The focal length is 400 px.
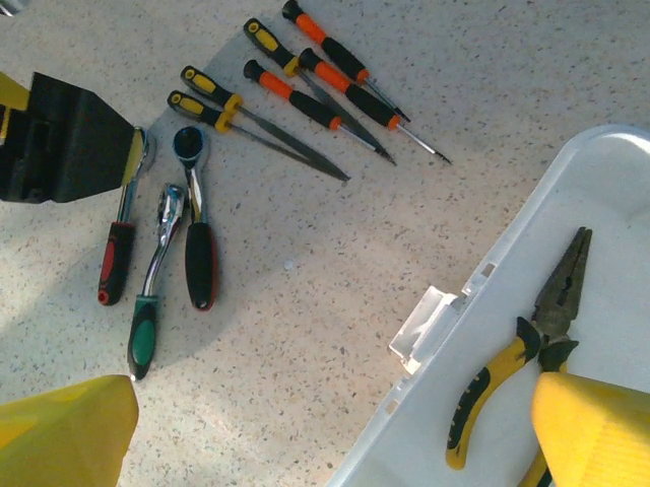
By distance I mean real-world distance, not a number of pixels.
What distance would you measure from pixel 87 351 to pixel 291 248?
0.630ft

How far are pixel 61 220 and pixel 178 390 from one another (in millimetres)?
192

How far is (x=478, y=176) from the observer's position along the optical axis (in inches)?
10.54

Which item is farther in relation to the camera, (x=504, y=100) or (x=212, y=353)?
(x=212, y=353)

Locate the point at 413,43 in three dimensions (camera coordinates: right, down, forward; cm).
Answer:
(6.6, -15.4, 29.7)

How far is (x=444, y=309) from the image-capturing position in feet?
0.62

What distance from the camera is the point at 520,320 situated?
0.24 meters

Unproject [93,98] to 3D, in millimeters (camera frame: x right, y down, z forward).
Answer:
(-118, -75, 199)

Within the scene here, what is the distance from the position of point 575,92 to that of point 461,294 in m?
0.17

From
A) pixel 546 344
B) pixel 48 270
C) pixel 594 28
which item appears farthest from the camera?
pixel 48 270

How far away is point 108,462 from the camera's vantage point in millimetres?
84

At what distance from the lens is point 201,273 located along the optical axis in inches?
11.39

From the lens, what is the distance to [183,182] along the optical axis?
0.33m

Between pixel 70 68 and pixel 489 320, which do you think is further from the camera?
pixel 70 68

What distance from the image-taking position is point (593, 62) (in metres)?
0.26

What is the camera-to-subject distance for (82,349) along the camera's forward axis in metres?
0.32

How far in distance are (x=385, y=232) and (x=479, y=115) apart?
0.10m

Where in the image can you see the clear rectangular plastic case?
(609, 203)
